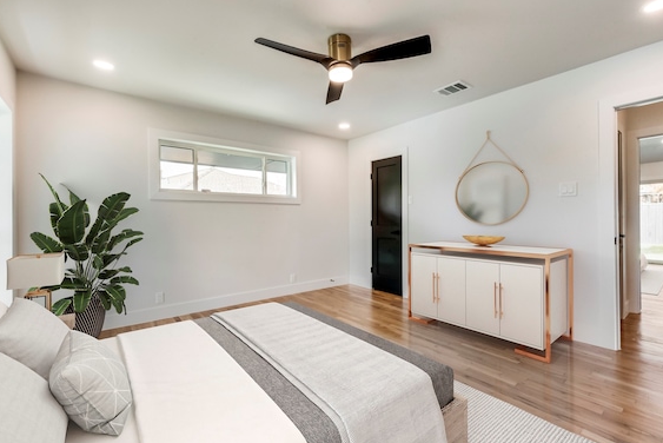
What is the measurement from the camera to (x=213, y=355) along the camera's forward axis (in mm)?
1582

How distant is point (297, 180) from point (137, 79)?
7.74ft

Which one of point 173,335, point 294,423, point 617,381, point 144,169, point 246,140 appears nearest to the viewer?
point 294,423

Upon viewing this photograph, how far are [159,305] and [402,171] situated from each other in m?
3.59

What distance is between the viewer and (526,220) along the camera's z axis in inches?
130

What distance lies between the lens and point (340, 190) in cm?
542

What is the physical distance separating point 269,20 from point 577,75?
2814mm

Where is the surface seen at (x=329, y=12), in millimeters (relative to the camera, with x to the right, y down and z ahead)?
(-16, -1396, 2099)

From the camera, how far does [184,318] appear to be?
3.72 metres

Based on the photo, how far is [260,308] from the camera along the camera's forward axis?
7.69ft

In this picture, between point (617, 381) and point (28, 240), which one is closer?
point (617, 381)

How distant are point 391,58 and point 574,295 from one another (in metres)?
2.73

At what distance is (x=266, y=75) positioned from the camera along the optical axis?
299 centimetres

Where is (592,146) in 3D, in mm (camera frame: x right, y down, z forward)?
(2368, -678, 2860)

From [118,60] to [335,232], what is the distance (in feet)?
11.8

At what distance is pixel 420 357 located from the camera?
5.29 ft

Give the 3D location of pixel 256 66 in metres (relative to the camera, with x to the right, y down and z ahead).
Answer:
(-0.67, -1.39, 2.82)

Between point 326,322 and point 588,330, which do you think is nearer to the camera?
point 326,322

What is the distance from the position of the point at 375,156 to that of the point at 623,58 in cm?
296

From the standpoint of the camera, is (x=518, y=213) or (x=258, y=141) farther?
(x=258, y=141)

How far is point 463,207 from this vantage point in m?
3.83

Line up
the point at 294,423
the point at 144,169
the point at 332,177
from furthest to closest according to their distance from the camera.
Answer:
the point at 332,177, the point at 144,169, the point at 294,423

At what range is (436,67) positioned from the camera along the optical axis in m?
2.88
